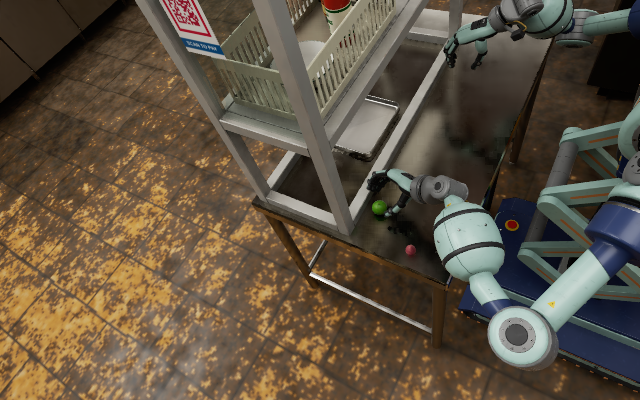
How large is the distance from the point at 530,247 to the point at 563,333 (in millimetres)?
369

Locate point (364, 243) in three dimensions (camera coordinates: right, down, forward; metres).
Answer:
(0.115, 0.112, 1.052)

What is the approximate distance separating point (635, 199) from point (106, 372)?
6.511 feet

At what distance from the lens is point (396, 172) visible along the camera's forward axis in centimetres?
97.1

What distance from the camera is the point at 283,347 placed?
1.681m

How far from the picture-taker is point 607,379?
1.383 metres

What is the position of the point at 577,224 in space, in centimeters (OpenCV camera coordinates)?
(63.3, 6.0, 100.6)

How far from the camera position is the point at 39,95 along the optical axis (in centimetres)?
311.8

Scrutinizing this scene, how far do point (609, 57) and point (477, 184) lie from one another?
4.065 ft

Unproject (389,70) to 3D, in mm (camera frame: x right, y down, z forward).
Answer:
(234, -436, 1377)

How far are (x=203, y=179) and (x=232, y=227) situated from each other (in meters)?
0.395

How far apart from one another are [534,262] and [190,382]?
1.386 meters

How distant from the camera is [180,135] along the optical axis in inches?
99.24

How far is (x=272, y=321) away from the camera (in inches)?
68.92

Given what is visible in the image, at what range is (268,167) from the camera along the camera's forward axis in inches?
87.56

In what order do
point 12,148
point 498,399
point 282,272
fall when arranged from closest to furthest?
point 498,399 < point 282,272 < point 12,148

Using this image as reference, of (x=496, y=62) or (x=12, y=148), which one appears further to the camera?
(x=12, y=148)

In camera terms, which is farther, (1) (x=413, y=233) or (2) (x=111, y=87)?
(2) (x=111, y=87)

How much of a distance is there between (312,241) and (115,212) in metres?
1.179

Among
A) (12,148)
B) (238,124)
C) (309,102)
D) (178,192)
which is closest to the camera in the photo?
(309,102)

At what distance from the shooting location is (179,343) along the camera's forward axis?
5.870ft

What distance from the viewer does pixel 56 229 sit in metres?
2.321

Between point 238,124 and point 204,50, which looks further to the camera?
point 238,124
